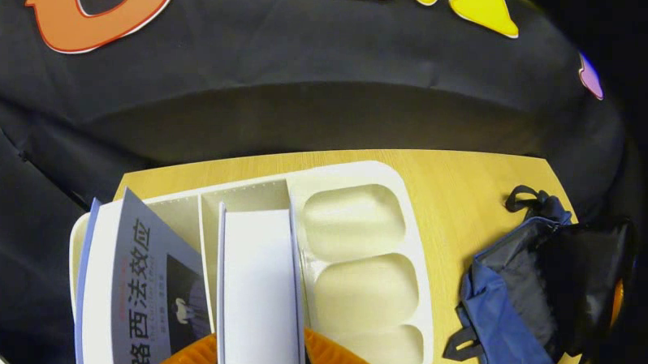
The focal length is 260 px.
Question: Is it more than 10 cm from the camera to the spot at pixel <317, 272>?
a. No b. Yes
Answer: b

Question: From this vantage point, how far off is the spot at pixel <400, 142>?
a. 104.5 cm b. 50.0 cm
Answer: b

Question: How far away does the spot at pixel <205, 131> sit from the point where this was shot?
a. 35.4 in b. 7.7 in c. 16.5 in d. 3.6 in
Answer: c

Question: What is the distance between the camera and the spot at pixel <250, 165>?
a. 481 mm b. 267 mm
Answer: a

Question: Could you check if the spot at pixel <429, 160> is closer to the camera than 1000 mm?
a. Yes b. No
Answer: a

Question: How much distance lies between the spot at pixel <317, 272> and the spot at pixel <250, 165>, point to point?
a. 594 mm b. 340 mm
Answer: b

